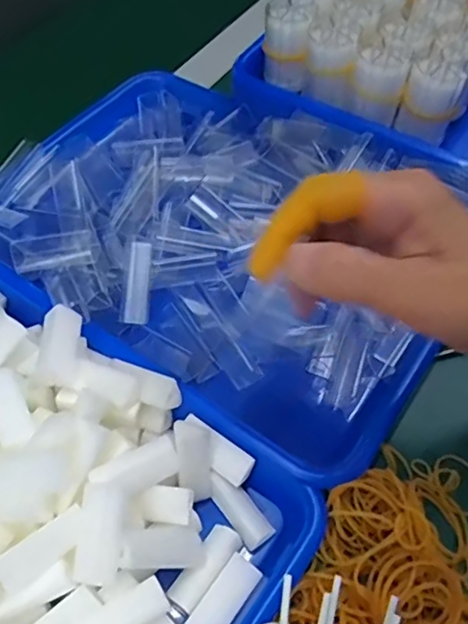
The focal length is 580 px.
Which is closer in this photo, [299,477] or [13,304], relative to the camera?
[299,477]

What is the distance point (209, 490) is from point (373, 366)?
12.9cm

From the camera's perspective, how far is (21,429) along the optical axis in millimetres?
292

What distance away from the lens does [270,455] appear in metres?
0.312

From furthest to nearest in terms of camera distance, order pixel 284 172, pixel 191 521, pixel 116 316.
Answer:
pixel 284 172
pixel 116 316
pixel 191 521

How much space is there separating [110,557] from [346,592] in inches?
4.64

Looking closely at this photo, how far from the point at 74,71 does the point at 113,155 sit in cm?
144.3

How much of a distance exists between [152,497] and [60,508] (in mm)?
47

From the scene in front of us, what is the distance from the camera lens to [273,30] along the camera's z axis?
46.3 centimetres

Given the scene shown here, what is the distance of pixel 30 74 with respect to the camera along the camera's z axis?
1670 mm

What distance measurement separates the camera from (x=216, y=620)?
10.91 inches

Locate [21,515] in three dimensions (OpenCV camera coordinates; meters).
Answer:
(-0.102, 0.098, 0.271)

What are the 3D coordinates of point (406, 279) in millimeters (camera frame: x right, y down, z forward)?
(65, -12, 219)

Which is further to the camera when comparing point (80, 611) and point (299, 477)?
point (299, 477)

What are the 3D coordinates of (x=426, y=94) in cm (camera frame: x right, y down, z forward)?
(13.7, -15.5, 42.0)

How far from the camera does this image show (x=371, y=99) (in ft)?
1.449

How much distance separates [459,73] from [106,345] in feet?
1.025

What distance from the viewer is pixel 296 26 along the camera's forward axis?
455 mm

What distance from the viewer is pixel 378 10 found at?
1.526 feet

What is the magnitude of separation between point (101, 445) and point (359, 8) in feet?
1.274

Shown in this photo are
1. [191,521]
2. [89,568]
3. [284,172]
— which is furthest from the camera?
[284,172]

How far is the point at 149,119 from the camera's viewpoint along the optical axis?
484 millimetres

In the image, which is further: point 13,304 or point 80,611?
point 13,304
